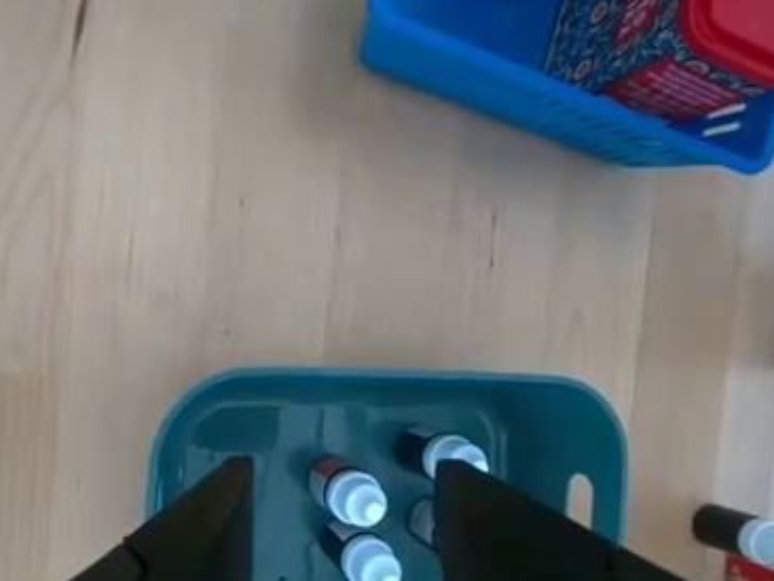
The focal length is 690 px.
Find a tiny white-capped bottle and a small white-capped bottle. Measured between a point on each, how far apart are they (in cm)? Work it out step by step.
Tiny white-capped bottle: at (347, 493), depth: about 22.6 cm
Small white-capped bottle: at (432, 442), depth: about 23.9 cm
Difference across the image: about 3.4 cm
Depth difference = 23.9 - 22.6 = 1.3 cm
Distance = sqrt(difference across the image^2 + depth difference^2) = sqrt(3.4^2 + 1.3^2) = 3.6 cm
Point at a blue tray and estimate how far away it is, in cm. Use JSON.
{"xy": [273, 415], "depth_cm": 25.6}
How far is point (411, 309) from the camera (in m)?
0.269
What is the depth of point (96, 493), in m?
0.245
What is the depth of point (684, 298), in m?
0.298
